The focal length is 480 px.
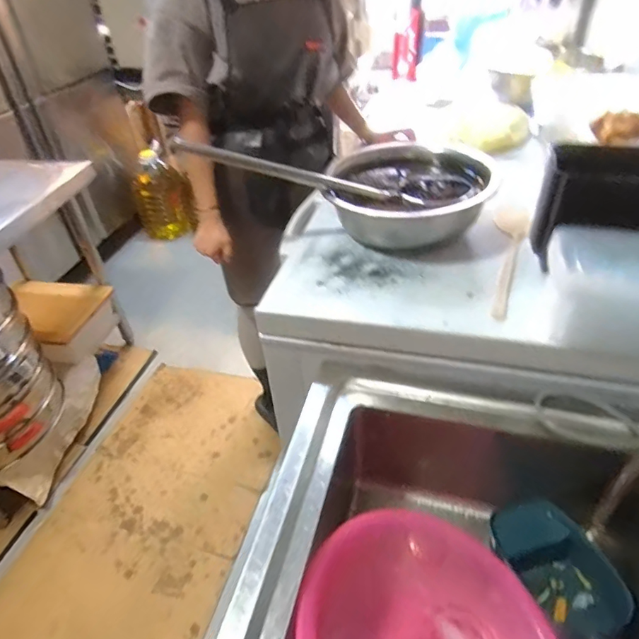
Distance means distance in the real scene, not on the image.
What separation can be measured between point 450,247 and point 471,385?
0.275m

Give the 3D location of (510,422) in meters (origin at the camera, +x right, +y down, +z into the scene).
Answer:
(0.284, 0.153, 0.710)

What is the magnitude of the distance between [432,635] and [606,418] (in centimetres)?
39.4

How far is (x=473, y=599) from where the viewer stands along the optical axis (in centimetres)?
69.1

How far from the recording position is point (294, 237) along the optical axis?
96.3 centimetres

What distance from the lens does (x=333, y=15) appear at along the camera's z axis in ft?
3.527

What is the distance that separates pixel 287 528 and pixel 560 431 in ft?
1.338

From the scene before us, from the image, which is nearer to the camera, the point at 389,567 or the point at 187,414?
the point at 389,567

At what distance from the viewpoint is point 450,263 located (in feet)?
2.740

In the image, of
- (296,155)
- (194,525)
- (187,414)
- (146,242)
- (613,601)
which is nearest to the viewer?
(613,601)

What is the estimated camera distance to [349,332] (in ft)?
2.505

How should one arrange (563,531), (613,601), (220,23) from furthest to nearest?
(220,23)
(563,531)
(613,601)

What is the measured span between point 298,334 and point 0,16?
1.812m

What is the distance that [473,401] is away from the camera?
28.22 inches

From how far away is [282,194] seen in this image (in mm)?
1086

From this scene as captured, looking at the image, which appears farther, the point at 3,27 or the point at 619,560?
the point at 3,27

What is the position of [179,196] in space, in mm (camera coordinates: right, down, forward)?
(-750, -656, 2556)

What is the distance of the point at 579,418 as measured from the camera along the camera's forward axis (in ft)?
2.226

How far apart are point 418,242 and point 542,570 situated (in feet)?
1.793

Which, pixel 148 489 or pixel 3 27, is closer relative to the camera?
pixel 148 489

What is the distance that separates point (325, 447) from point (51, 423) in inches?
44.26

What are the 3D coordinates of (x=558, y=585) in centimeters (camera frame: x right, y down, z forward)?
(35.1, 39.1, 70.2)

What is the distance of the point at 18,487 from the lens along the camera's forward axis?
1398 millimetres
